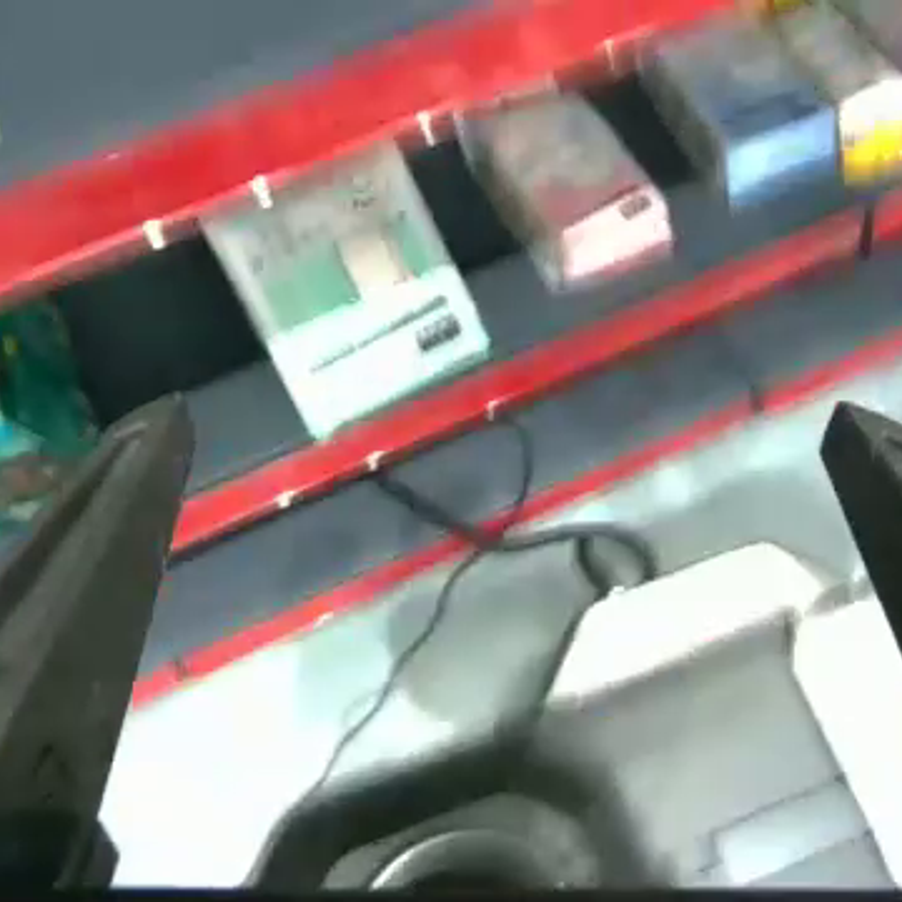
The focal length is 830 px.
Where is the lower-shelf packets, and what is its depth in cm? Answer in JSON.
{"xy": [354, 286], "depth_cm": 67.4}
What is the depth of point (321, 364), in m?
0.68
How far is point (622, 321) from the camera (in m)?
0.77
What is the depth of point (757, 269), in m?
0.81
